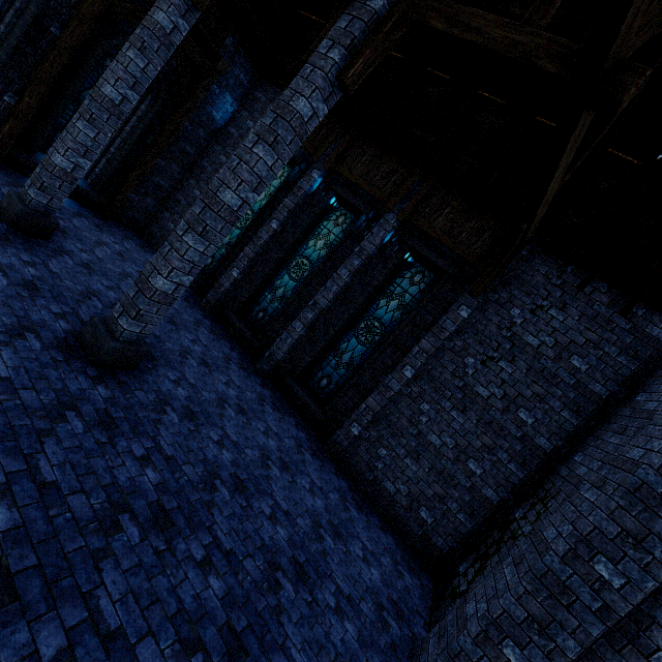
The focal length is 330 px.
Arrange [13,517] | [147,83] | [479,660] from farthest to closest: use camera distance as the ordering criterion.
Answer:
[147,83] > [479,660] > [13,517]

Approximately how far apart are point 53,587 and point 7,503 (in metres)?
0.85

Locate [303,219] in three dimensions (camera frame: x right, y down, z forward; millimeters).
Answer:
(-845, -3428, 10203)

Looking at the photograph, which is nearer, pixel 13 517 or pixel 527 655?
pixel 13 517

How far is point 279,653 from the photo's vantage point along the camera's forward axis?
353cm

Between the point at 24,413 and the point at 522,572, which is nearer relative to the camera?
the point at 24,413

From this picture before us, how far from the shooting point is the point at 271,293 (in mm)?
10430

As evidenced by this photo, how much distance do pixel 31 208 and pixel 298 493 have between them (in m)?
7.62

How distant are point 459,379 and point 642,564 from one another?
4308mm

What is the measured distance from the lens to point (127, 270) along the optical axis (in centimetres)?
885

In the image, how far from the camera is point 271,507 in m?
5.30

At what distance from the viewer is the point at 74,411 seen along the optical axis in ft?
13.6

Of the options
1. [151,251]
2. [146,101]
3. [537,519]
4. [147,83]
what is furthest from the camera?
[151,251]

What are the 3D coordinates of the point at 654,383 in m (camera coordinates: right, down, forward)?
(5.89, 0.95, 6.03)

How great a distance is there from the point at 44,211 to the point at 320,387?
730 centimetres

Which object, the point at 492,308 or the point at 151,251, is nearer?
the point at 492,308

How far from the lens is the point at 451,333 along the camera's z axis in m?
7.91

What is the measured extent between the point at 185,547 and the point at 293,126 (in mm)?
5553

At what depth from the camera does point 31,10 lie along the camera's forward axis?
7.14m

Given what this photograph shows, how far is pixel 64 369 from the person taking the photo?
15.0 ft

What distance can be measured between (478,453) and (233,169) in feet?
24.0

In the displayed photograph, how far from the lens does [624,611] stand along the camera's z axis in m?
3.68

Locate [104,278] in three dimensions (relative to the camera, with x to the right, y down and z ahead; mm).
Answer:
(-5161, -1193, 7559)
